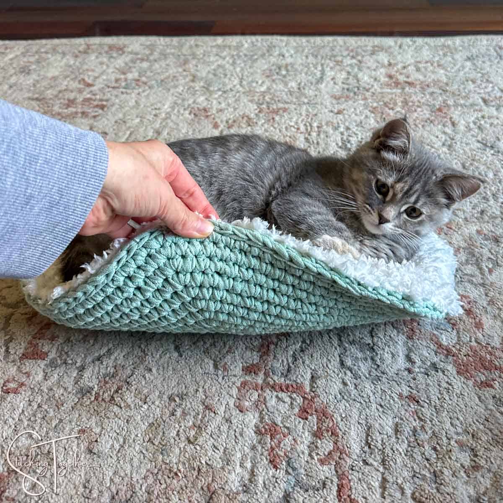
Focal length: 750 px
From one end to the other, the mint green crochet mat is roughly 14.4 in.
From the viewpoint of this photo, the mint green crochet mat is 25.7 in away.
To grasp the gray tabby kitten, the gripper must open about 3.8 in.
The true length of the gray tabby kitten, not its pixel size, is 17.3 in.
